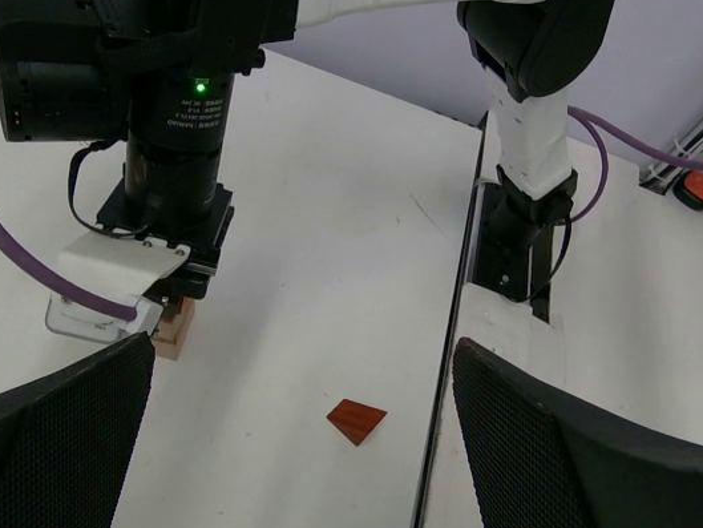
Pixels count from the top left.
Would you say pixel x=618, y=370 is behind pixel x=84, y=407, depth-wise, from the camera's view?
Answer:
Yes.
Am I right that pixel x=552, y=218 is closer to the camera than pixel x=577, y=269, or not?
Answer:
Yes.
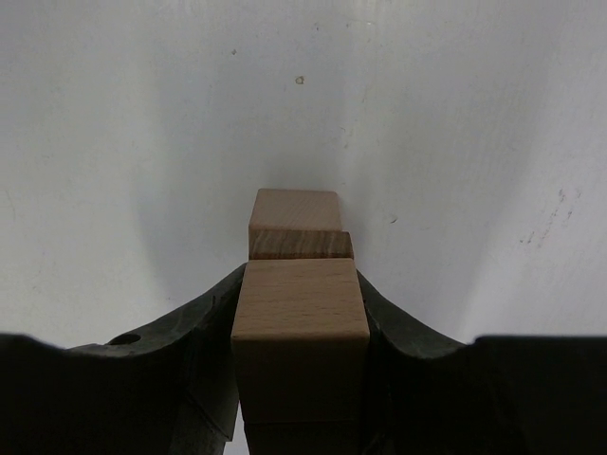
Would you say pixel x=453, y=251 is behind pixel x=275, y=244, depth-wise, from the camera's view?
Answer:
Yes.
Am I right that pixel x=578, y=288 is closer to the camera than pixel x=319, y=303, or not?
Answer:
No.
